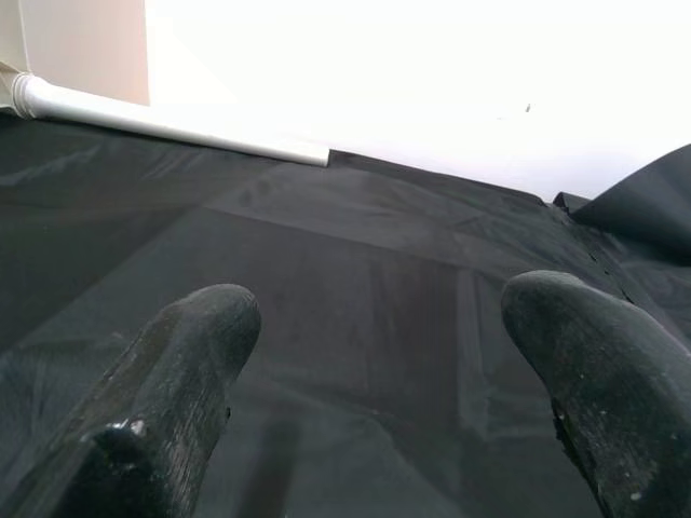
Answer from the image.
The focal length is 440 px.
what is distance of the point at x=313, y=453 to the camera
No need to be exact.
Looks like 6 inches.
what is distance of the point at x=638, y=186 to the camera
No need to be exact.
Looks like 17 inches.
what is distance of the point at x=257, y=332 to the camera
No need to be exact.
Looks like 4 inches.
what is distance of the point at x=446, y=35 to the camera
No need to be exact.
Looks like 21 inches.
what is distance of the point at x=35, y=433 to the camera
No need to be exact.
Looks like 6 inches.
